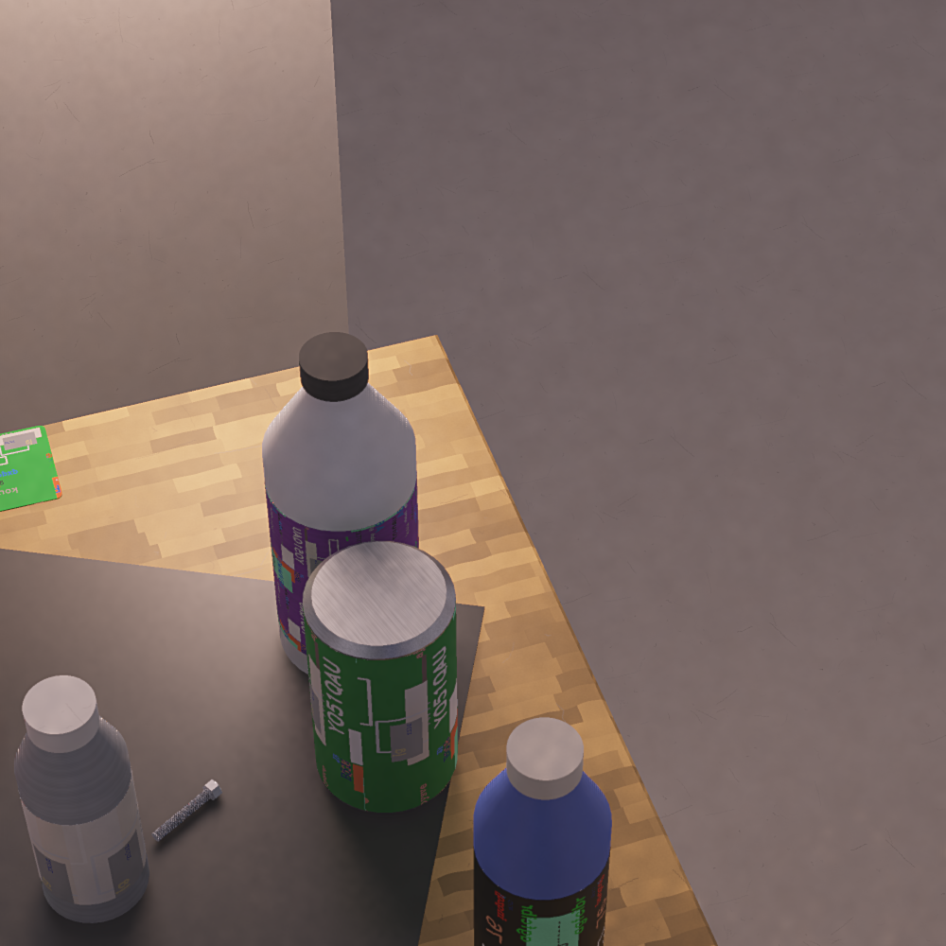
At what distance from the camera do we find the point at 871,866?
2.17 meters

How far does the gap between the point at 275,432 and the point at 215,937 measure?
22.4cm

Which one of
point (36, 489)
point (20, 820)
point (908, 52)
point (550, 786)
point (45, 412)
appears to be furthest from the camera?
point (908, 52)

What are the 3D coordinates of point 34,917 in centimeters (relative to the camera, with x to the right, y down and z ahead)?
(-19.4, 19.7, 106.0)

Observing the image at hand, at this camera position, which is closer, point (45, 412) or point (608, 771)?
point (608, 771)

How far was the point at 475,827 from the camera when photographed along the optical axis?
960 millimetres

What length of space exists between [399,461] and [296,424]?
4.9cm

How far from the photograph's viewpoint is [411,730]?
105.0cm

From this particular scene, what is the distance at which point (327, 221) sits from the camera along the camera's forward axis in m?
1.55

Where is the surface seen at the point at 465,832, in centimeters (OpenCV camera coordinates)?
(-0.3, 16.4, 109.1)

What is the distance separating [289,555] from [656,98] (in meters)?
1.91

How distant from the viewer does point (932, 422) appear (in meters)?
2.54

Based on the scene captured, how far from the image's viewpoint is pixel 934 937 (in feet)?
6.95

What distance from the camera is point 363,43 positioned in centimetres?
298.9

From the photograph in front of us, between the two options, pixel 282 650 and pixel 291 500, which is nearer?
pixel 291 500

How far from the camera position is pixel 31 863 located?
107.9cm

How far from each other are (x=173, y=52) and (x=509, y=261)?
131.4cm

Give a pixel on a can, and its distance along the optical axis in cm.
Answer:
(382, 674), 101.6 cm
